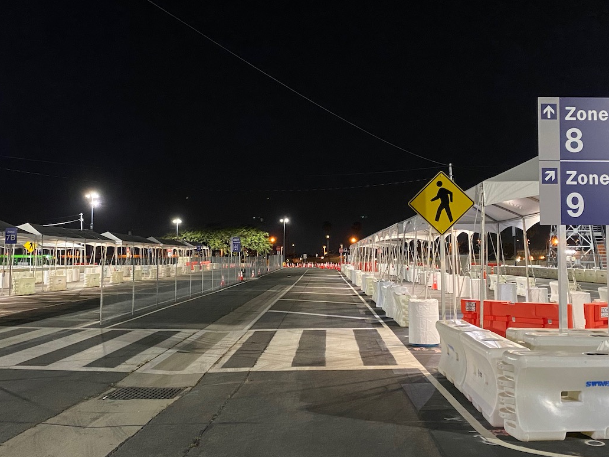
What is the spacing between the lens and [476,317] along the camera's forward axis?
1376 centimetres

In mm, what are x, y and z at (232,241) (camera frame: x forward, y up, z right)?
(39209, -900, -4983)

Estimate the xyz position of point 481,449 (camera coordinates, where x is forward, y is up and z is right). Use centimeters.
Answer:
(573, -217, 173)

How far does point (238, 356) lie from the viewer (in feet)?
36.7

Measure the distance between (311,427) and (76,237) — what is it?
41.3 metres

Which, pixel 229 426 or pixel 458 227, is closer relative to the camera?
pixel 229 426

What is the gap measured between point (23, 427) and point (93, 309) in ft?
48.0

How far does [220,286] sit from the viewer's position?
3632 centimetres

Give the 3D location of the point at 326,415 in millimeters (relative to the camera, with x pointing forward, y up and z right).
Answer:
(6888, -2252, 258)

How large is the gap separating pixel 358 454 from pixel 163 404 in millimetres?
3158

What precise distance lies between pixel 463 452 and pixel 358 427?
1215 millimetres

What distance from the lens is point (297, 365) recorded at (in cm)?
1019

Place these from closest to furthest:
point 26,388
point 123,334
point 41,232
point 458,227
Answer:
point 26,388, point 123,334, point 458,227, point 41,232

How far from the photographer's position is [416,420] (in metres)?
6.72

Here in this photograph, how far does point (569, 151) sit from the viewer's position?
8336 millimetres

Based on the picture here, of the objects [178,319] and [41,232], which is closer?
[178,319]

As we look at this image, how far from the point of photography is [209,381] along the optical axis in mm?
8999

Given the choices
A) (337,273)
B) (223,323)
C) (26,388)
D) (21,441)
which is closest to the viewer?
(21,441)

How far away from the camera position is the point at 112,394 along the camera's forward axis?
808cm

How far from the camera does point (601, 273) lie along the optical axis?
136 ft

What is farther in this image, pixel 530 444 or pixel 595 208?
pixel 595 208

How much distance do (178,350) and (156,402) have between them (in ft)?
14.1

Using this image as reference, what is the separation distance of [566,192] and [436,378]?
3.39m
